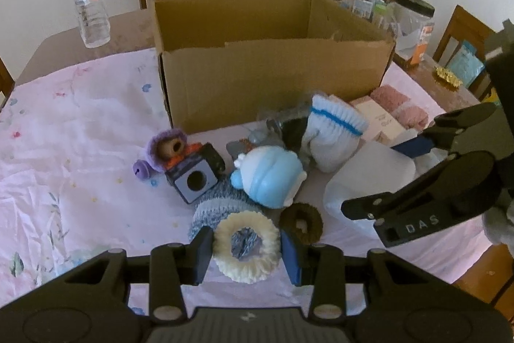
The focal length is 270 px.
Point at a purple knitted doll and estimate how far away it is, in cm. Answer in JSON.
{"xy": [167, 149], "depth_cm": 24.9}
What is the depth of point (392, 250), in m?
0.22
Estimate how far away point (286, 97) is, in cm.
30.6
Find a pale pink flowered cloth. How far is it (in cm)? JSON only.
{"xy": [50, 149], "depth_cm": 27.8}
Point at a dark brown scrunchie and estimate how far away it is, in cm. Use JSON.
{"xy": [301, 222], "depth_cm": 23.8}
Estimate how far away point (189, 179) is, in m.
0.22
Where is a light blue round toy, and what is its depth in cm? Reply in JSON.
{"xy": [269, 175], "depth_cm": 18.9}
